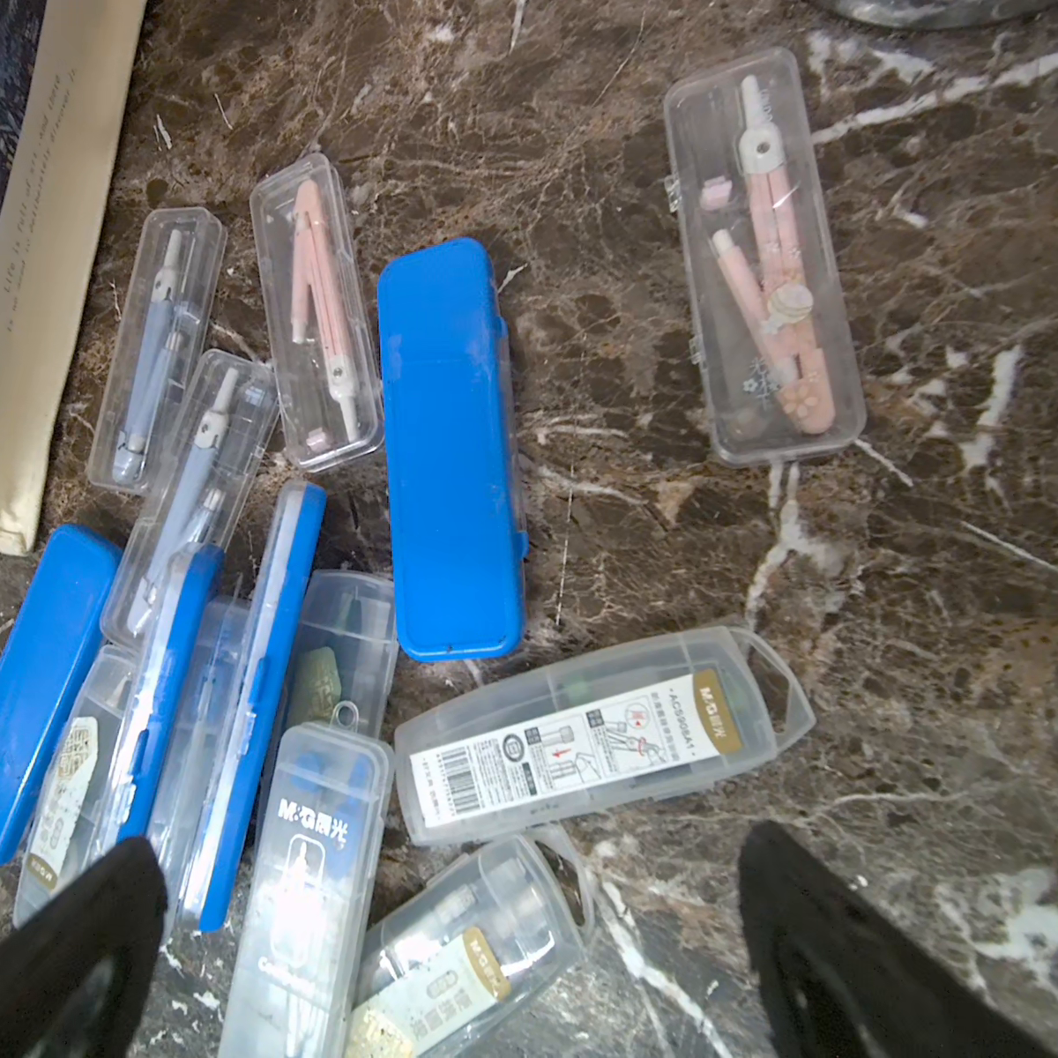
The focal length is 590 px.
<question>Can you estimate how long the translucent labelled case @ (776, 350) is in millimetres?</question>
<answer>142</answer>
